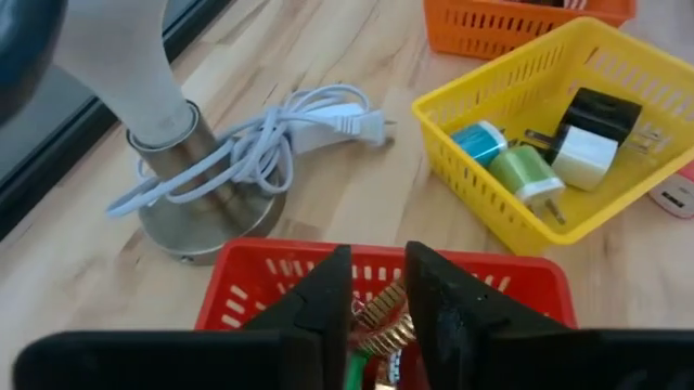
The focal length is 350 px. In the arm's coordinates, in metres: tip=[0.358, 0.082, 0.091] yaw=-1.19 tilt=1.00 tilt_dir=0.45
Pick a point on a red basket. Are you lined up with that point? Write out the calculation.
Red basket: pixel (261, 265)
Where the gripper would land, going straight down: (387, 318)
Gap right in the picture ≈ -0.060 m
Gap up in the picture ≈ 0.027 m
Picture right, in the arm's axes = (cos(yaw), sin(yaw)) = (cos(-1.19), sin(-1.19)) = (0.372, -0.928)
Picture up, in the arm's axes = (-sin(yaw), cos(yaw)) = (0.928, 0.372)
Move = gap right × picture right + gap up × picture up = -0.060 × (0.372, -0.928) + 0.027 × (0.928, 0.372) = (0.003, 0.066) m
Target = tip + move = (0.358, 0.082) + (0.003, 0.066) = (0.361, 0.148) m
Distance to move = √(0.003² + 0.066²) = 0.066 m
Lined up (within 0.02 m)? 0.066 ≥ 0.02, so no
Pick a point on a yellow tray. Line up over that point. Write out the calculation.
Yellow tray: pixel (516, 93)
Where the gripper would land, going straight down: (387, 318)
Gap right in the picture ≈ 0.105 m
Gap up in the picture ≈ 0.162 m
Picture right, in the arm's axes = (cos(yaw), sin(yaw)) = (cos(-1.19), sin(-1.19)) = (0.372, -0.928)
Picture up, in the arm's axes = (-sin(yaw), cos(yaw)) = (0.928, 0.372)
Move = gap right × picture right + gap up × picture up = 0.105 × (0.372, -0.928) + 0.162 × (0.928, 0.372) = (0.189, -0.037) m
Target = tip + move = (0.358, 0.082) + (0.189, -0.037) = (0.547, 0.045) m
Distance to move = √(0.189² + (-0.037)²) = 0.193 m
Lined up to begin with (within 0.02 m)? 0.193 ≥ 0.02, so no
